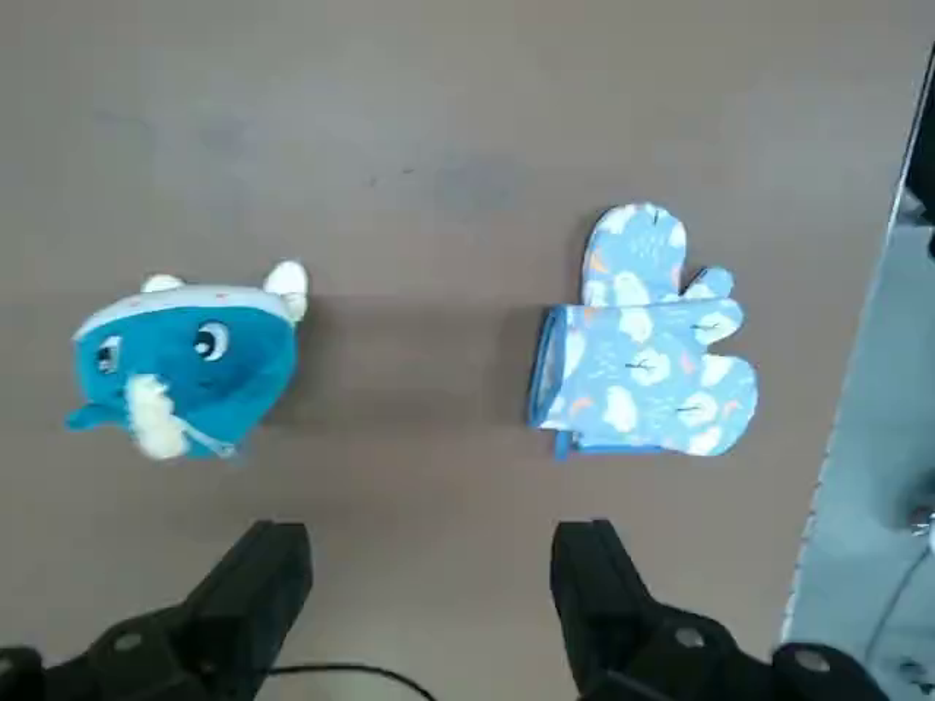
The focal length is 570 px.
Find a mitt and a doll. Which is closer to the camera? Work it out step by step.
Mitt: at (643, 342), depth ≈ 56.4 cm
Doll: at (187, 364), depth ≈ 33.8 cm
Compare the depths: 33.8 < 56.4
Answer: doll
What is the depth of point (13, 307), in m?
0.47
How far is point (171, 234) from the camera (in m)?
0.48
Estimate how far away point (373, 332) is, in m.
0.54
